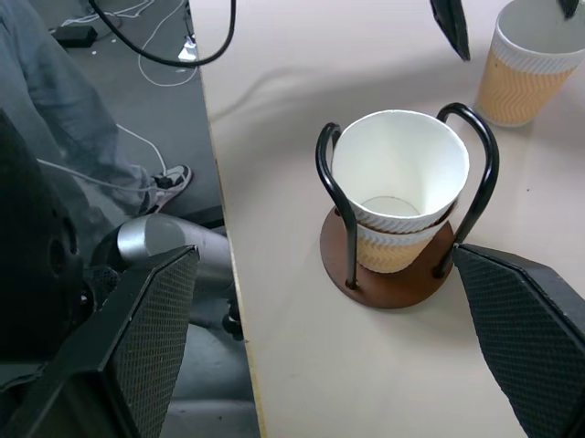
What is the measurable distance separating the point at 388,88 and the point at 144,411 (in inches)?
14.56

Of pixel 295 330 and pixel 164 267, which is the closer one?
pixel 164 267

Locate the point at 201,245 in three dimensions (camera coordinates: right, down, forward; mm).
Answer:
(-120, 36, 499)

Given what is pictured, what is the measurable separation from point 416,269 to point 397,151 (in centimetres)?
9.3

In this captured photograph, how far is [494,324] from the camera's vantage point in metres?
0.083

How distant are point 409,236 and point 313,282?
10.5cm

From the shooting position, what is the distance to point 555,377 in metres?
0.063

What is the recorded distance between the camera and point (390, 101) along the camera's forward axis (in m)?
0.360

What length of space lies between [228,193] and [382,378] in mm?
199

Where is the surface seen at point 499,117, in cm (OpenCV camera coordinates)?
(19.2, -9.3, 32.5)

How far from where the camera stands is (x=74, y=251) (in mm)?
305

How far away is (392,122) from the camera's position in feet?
0.716

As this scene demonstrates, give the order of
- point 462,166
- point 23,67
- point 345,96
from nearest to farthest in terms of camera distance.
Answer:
point 462,166, point 345,96, point 23,67

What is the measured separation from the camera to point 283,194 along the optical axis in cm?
32.6

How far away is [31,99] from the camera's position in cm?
71.8

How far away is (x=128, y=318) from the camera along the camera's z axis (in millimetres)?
64

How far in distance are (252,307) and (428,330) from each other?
13.2 cm

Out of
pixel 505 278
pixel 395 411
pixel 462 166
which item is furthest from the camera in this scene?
pixel 395 411

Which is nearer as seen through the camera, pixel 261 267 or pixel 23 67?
pixel 261 267

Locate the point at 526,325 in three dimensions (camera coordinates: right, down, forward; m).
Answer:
(0.048, 0.021, 0.071)

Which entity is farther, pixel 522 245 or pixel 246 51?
pixel 246 51

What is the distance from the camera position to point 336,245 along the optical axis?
29.2cm

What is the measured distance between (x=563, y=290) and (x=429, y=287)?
0.207 m
